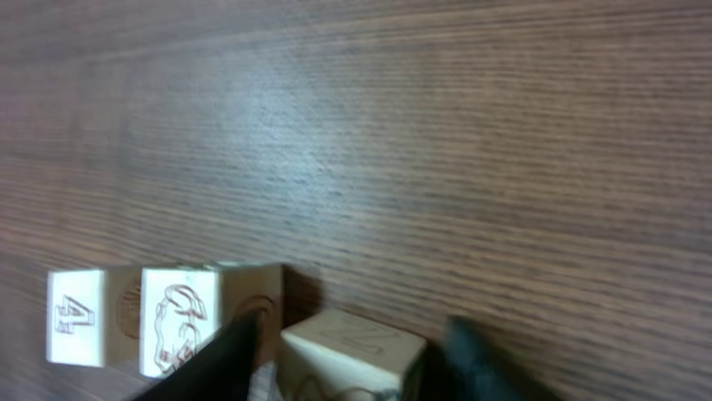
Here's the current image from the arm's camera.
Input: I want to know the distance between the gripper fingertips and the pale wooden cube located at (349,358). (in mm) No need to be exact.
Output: 16 millimeters.
